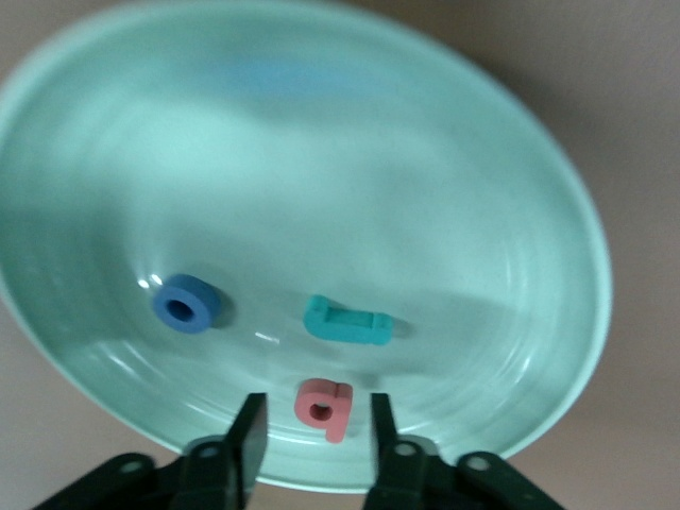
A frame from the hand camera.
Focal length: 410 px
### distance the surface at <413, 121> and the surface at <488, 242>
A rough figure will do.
around 5 cm

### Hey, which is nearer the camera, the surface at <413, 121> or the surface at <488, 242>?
the surface at <413, 121>

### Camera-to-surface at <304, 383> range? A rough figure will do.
around 18 cm

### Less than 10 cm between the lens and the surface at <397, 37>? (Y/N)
Y

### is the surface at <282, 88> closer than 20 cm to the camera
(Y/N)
Y

